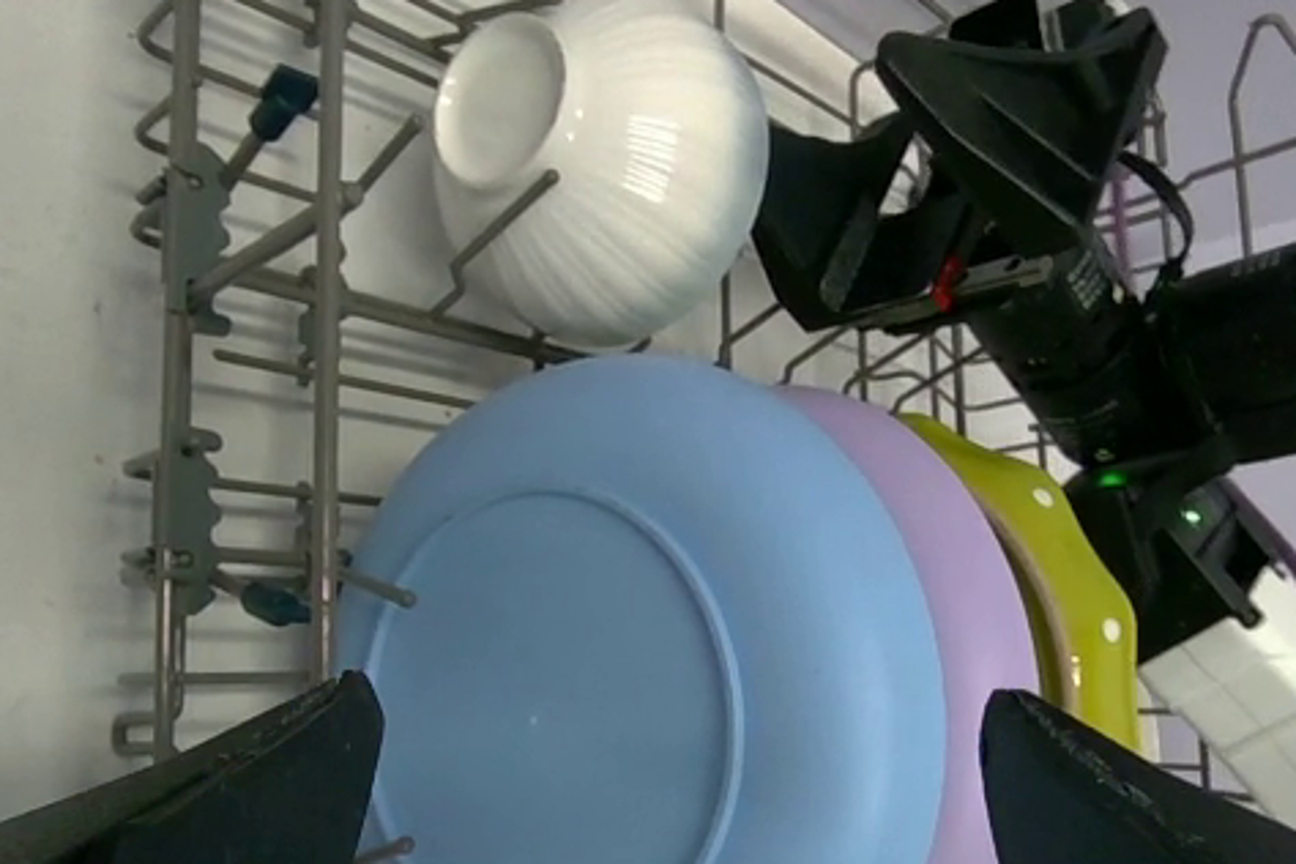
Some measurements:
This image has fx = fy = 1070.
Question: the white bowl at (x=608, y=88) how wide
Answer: 111 millimetres

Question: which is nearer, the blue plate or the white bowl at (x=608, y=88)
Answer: the blue plate

